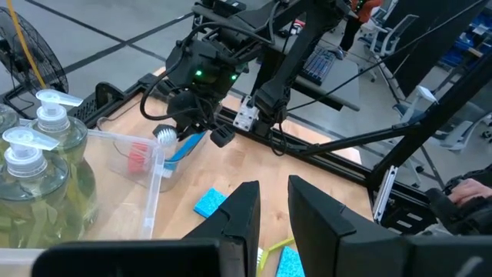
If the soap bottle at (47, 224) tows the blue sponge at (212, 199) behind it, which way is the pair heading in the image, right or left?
left
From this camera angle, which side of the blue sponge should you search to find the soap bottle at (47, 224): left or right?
left
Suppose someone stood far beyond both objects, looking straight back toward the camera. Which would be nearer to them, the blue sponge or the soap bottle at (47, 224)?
the blue sponge
